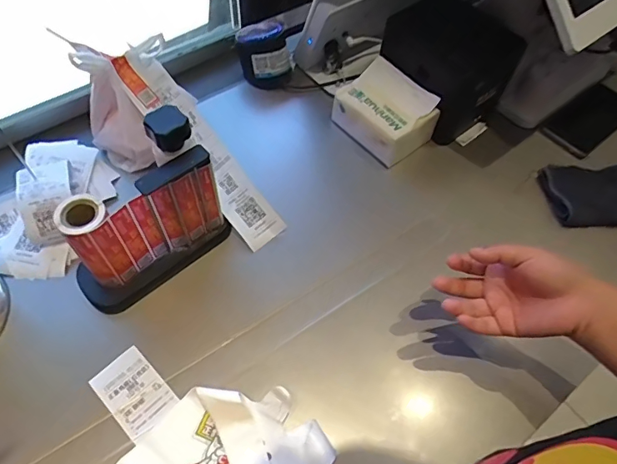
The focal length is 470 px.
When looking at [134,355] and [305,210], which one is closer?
[134,355]

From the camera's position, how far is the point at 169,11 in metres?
1.736

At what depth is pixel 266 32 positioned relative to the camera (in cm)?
69.3

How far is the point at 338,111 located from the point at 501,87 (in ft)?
0.756

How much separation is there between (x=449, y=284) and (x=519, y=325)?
0.238 ft

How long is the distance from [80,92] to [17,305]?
10.89 inches

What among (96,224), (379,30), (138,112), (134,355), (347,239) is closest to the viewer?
(96,224)

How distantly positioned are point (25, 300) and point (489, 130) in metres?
0.641

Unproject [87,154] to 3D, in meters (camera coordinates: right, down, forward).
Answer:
(-0.290, -0.101, 0.611)

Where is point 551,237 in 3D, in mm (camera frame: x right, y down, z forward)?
(386, 9, 740)

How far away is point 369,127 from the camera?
0.627m

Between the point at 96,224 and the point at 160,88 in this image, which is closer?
the point at 96,224

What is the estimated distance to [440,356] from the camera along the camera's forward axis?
50.8 centimetres

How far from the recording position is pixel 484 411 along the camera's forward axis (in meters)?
0.486

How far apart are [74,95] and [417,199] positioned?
1.566 ft

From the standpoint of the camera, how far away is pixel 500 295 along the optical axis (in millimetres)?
449

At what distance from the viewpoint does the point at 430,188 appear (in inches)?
26.08

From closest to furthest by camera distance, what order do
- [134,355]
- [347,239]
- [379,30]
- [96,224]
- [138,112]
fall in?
[96,224] → [134,355] → [138,112] → [379,30] → [347,239]

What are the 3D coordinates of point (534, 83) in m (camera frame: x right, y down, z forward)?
(0.310, -0.203, 0.640)

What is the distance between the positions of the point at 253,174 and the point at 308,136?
135 millimetres

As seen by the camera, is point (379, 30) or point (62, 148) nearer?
point (62, 148)

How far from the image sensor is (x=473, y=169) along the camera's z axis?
657 millimetres

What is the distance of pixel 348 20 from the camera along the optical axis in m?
0.705
